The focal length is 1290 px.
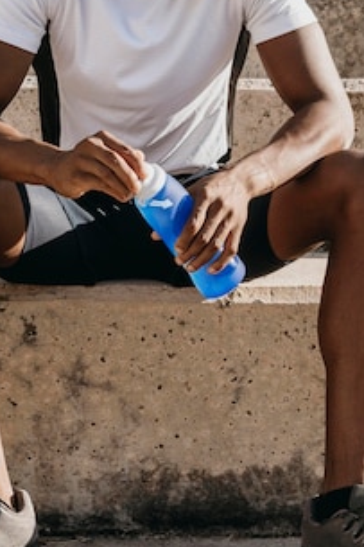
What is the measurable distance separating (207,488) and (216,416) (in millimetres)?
155

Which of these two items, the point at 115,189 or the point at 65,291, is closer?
the point at 115,189

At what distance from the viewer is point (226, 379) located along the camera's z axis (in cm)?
284

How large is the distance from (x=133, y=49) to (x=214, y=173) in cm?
40

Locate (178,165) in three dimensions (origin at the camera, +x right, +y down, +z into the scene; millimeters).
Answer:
(-8, -234, 2794)

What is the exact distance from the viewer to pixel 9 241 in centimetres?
259

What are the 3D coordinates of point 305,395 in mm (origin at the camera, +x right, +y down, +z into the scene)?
(270, 264, 2849)

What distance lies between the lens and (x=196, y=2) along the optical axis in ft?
9.06

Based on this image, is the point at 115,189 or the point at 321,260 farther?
the point at 321,260

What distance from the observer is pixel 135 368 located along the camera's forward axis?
283 cm

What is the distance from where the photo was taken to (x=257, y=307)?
2.81 meters

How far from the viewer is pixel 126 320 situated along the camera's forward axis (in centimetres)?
281

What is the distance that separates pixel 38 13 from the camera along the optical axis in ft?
8.83

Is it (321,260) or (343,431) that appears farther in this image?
(321,260)

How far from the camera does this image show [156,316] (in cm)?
281

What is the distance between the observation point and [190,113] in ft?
9.22

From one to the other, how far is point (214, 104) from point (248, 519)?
2.98 ft

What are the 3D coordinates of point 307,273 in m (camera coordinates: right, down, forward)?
(0.29, 0.00, 3.00)

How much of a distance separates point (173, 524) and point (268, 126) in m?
1.27

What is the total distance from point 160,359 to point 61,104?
0.60m

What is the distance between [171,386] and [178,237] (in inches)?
21.3
